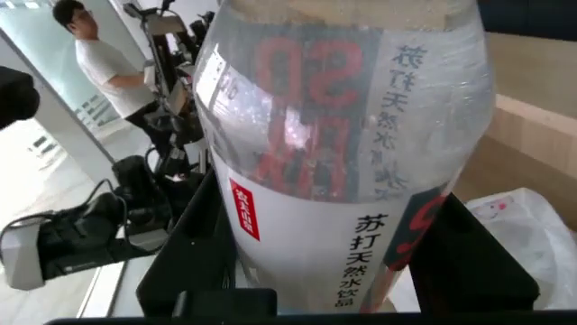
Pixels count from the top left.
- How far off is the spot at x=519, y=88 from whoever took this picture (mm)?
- About 503 mm
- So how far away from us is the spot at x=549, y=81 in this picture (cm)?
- About 48.8 cm
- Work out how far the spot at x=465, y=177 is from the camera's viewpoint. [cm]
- About 72.4 cm
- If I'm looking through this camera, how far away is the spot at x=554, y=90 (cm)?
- About 46.3 cm
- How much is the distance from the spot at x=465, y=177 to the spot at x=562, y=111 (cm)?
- About 32.9 cm
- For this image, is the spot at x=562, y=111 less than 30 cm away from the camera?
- No
